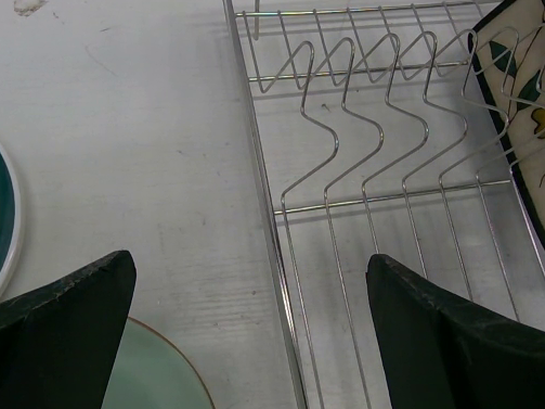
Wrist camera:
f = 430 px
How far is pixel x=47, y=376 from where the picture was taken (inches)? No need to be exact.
Estimated at 4 in.

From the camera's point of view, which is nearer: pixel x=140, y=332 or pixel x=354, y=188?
pixel x=140, y=332

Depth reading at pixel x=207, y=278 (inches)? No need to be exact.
Maybe 12 in.

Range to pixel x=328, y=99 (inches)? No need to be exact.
Somewhere near 14 in.

